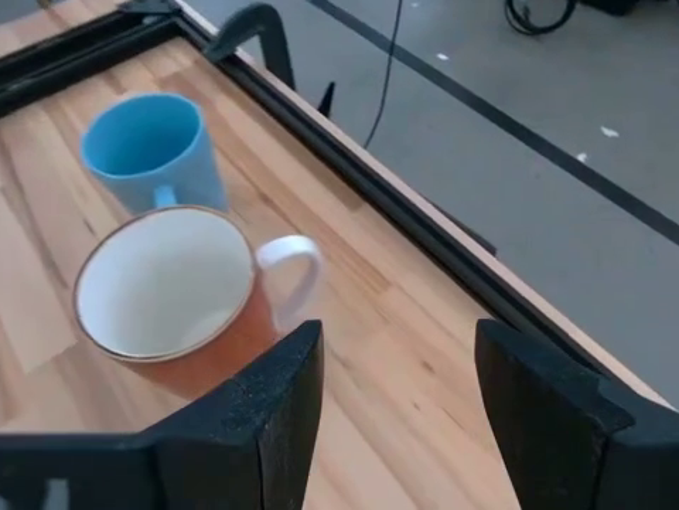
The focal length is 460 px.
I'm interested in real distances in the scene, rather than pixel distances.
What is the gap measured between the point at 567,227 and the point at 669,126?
0.661 m

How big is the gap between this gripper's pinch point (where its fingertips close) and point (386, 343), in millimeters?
237

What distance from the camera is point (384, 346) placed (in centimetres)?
33.9

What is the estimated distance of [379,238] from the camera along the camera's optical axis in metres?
0.393

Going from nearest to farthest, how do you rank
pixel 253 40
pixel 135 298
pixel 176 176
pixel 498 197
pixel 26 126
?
pixel 135 298, pixel 176 176, pixel 26 126, pixel 253 40, pixel 498 197

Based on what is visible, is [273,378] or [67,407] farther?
[67,407]

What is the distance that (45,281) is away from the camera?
1.295 feet

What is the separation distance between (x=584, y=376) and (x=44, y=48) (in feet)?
2.155

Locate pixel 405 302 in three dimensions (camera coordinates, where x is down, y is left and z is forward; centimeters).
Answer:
(3.7, -5.2, 35.7)

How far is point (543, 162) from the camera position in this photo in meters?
1.577

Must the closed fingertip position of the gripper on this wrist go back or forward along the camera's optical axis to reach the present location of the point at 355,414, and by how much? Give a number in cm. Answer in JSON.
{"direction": "forward", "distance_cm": 20.5}

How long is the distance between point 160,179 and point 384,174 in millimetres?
186

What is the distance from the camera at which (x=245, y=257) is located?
0.247 metres

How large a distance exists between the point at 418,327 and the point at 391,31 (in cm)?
205.0

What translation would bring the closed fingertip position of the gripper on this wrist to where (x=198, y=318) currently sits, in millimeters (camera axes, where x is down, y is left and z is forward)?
(12, 86, 122)

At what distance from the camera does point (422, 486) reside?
285 millimetres

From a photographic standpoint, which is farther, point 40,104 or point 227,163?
point 40,104

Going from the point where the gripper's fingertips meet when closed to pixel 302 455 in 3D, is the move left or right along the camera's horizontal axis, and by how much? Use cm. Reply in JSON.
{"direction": "left", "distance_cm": 2.3}

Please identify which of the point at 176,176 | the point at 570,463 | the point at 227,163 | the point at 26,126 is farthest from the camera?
the point at 26,126

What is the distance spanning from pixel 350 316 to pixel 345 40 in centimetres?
198.8

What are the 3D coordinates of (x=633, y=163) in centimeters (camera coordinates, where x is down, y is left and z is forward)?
(-31.9, -102.6, 153.9)

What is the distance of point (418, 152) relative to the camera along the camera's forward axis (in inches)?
65.08

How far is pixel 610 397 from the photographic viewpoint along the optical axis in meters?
0.066

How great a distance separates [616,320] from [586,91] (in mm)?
1008

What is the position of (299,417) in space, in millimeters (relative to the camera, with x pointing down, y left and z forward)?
(28, 7, 79)

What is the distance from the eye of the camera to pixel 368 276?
0.373m
